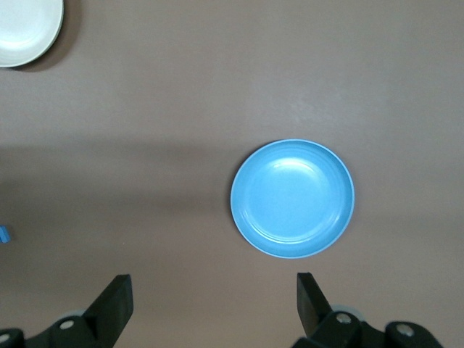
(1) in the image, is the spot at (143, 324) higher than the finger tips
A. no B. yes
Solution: A.
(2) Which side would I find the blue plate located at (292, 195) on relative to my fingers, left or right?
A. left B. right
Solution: B.
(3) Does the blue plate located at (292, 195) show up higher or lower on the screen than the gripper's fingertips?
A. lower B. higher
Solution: B.
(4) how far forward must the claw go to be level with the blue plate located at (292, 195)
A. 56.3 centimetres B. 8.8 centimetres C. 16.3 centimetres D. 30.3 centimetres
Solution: D.
